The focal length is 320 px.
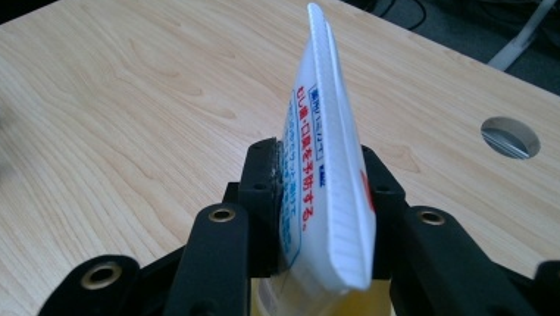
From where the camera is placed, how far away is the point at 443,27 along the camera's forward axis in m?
1.42

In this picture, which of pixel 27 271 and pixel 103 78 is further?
pixel 103 78

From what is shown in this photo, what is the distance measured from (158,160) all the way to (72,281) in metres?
0.24

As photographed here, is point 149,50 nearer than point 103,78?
No

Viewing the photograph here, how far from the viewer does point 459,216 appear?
0.24 metres

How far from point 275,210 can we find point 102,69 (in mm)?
353

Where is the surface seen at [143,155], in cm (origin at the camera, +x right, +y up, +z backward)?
(-12.2, 0.3, -28.5)

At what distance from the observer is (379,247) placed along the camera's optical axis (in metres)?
0.08

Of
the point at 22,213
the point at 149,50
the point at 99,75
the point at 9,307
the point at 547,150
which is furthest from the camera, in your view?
the point at 149,50

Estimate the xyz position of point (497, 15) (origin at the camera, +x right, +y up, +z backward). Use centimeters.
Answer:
(101.0, 66.2, -146.2)

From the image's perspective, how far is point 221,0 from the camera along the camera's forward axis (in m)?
0.43

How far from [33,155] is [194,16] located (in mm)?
243

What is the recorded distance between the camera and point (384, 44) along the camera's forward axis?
36.7 cm

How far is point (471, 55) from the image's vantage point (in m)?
1.31

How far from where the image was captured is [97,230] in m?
0.25

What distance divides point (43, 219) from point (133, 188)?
0.232ft

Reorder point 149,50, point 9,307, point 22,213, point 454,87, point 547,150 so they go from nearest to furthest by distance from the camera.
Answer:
point 9,307, point 22,213, point 547,150, point 454,87, point 149,50

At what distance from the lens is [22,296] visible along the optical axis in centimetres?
22.0

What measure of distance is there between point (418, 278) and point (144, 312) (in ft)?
0.18

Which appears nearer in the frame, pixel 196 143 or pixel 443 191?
pixel 443 191

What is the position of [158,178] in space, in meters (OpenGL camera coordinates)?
(-0.103, -0.017, -0.271)

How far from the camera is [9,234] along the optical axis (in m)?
0.25

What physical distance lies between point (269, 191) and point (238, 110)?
0.794 ft
